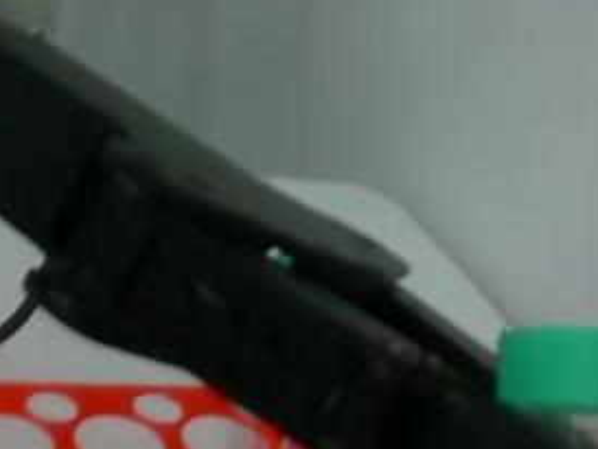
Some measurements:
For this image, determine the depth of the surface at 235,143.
95.4 cm
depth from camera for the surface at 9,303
53.7 cm
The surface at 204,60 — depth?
100.7 cm
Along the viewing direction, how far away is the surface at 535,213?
65.9 cm
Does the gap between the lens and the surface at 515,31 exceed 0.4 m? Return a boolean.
true
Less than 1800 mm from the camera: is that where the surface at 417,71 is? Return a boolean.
true
